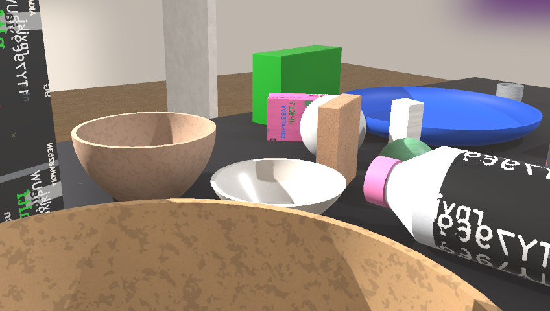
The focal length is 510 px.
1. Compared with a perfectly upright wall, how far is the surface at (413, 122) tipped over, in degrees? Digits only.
0
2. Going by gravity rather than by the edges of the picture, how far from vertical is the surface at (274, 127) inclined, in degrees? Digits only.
0
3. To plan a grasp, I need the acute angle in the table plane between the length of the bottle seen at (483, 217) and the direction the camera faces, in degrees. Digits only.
50
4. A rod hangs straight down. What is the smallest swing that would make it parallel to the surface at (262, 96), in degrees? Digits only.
0
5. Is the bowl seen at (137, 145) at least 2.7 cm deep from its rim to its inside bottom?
yes
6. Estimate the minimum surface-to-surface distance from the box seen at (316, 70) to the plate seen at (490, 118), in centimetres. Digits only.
1.8
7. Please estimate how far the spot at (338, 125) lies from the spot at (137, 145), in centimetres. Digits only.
15.9
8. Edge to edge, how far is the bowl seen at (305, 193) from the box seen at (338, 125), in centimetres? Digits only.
0.6
